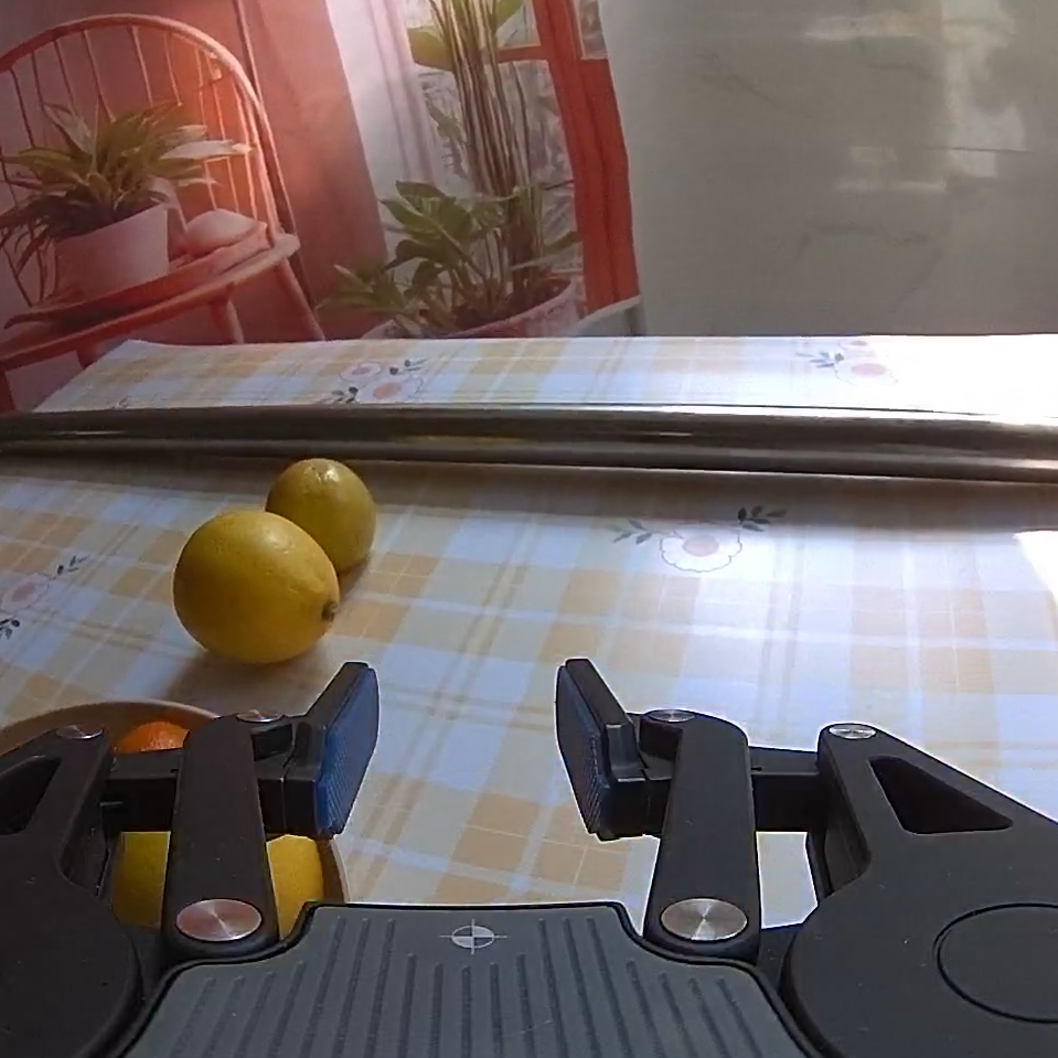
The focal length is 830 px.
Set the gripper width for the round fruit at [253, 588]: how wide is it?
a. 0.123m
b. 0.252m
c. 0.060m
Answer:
c.
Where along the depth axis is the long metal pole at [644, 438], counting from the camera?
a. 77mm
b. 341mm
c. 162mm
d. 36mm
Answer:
b.
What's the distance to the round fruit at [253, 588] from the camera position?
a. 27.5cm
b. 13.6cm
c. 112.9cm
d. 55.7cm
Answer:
a.
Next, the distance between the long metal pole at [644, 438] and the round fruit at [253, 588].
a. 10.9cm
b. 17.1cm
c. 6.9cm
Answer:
b.
